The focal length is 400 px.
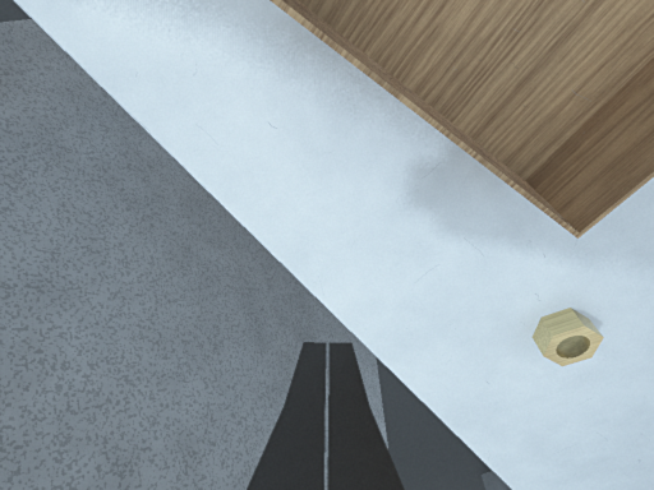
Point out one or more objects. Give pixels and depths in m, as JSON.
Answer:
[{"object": "nut", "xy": [563, 328], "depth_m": 0.247}]

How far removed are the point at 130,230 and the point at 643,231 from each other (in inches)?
22.24

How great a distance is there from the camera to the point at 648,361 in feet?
0.932

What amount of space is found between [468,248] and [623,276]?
101 mm

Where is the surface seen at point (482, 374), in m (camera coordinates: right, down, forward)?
(0.114, 0.095, 0.292)

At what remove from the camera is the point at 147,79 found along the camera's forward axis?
0.181m

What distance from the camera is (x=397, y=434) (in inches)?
71.51

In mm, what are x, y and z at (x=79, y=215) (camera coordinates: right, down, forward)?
(-312, -38, 500)

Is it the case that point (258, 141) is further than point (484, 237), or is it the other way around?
point (484, 237)

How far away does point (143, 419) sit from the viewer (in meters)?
0.427

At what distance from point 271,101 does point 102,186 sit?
1.548 ft

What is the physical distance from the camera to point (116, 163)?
60.8 centimetres

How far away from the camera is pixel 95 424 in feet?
1.258

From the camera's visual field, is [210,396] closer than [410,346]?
No

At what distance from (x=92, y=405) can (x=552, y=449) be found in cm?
43.1

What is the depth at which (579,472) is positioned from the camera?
36.6cm

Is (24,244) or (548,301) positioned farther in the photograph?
(24,244)

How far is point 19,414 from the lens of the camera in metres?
0.338
